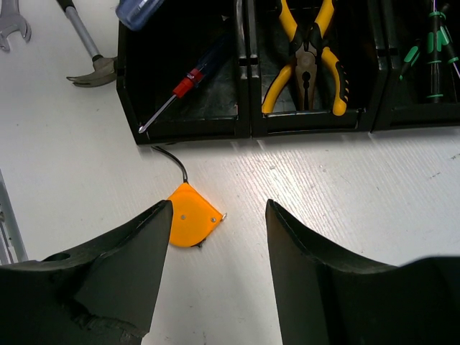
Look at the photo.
Q: Dragging the wrench at (x=13, y=21) to the right in the image: away from the centre or toward the centre?
A: toward the centre
Q: The wrench at (x=13, y=21) lands on which side, left or right, if the image is flipped side-to-side?
A: right
